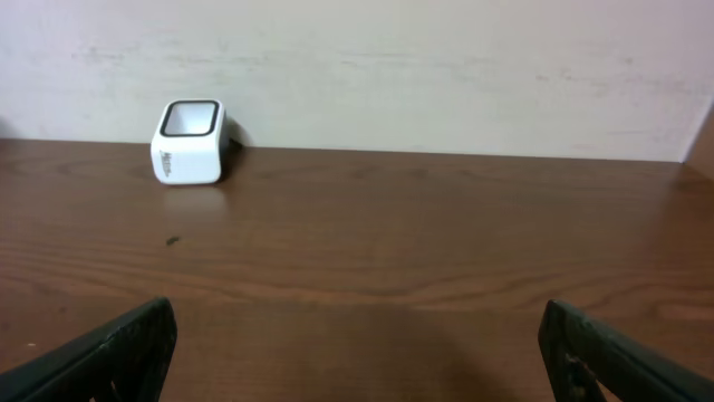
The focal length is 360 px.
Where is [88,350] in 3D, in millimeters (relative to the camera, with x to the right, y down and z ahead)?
(-53, 30, 71)

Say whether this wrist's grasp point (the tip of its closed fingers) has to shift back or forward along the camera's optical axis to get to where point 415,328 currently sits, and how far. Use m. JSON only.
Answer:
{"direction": "forward", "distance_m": 0.205}

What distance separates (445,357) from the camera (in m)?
0.277

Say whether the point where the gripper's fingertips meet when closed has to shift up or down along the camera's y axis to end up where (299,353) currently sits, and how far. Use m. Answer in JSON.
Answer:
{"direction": "down", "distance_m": 0.083}

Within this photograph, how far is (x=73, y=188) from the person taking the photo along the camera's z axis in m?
0.482

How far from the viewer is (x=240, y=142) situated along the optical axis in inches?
24.28

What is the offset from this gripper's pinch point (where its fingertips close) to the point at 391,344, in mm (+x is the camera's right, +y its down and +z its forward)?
(30, 80, 191)

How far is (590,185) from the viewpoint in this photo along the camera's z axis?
1.727ft

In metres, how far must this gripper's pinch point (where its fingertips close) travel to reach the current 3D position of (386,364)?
0.199

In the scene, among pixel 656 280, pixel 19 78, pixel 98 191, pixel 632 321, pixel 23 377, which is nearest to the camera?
pixel 23 377

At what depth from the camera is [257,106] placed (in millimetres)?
585

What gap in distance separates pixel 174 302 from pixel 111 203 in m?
0.216

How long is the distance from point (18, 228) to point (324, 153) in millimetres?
398

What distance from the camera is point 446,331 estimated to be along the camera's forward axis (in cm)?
29.9

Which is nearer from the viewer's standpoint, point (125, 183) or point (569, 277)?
point (569, 277)

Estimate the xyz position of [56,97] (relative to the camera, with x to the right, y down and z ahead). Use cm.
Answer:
(-49.0, -16.7, 59.0)

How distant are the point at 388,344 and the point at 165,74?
20.77 inches

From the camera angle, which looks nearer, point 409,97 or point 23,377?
point 23,377

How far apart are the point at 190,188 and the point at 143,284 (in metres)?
0.183

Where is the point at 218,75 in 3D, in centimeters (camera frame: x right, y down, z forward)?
(-21.1, -19.3, 56.2)

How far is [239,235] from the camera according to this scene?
40.3 centimetres

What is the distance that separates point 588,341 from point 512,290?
289 mm

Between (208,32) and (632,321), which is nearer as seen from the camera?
(632,321)

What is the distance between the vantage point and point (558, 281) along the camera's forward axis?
1.150 feet

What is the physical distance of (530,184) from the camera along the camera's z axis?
0.525 meters

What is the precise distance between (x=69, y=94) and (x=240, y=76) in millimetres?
291

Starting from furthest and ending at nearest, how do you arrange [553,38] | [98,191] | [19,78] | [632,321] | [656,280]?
[19,78]
[553,38]
[98,191]
[656,280]
[632,321]
